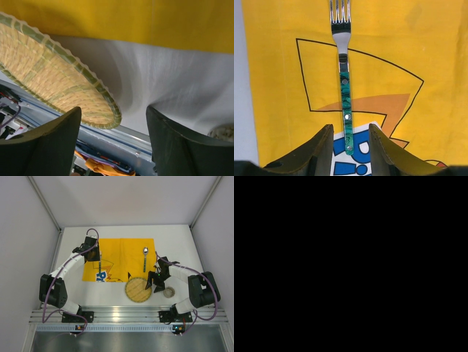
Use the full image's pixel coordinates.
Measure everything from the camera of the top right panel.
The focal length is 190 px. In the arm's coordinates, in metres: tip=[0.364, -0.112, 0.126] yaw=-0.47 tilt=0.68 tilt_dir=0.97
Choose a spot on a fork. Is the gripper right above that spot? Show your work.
Fork: at (345, 84)
Going straight down, the gripper lands at: (343, 104)
Error right in the image ≈ 0.003 m
Error up in the image ≈ 0.025 m
Image right, in the arm's axes = (cos(yaw), sin(yaw)) = (cos(-0.47), sin(-0.47)) = (0.892, -0.453)
Image up, in the arm's axes = (-sin(yaw), cos(yaw)) = (0.453, 0.892)
Move = error right × image right + error up × image up = 0.003 × (0.892, -0.453) + 0.025 × (0.453, 0.892) = (0.014, 0.021) m
Goal = tip + move = (0.364, -0.112) + (0.014, 0.021) = (0.378, -0.091) m
Distance to move = √(0.014² + 0.021²) = 0.025 m
Lined up (within 0.02 m)? 0.025 ≥ 0.02, so no
